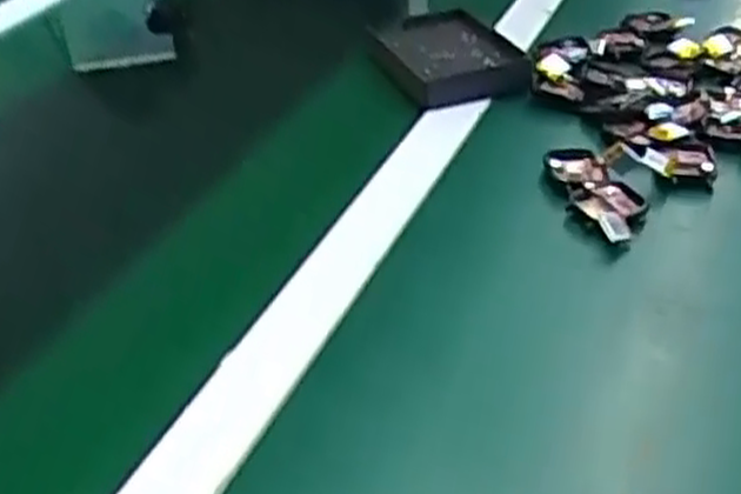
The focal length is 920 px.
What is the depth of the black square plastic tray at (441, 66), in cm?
73.7
